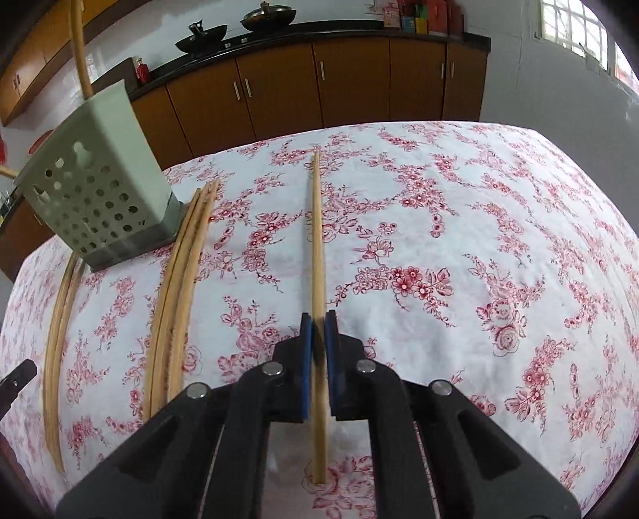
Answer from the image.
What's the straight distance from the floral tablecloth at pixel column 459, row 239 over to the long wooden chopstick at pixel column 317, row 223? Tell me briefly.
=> Just about 4.2 inches.
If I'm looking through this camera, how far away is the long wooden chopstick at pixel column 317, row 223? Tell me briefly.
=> It's 7.0 inches away.
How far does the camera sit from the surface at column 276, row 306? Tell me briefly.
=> Looks like 5.6 inches.
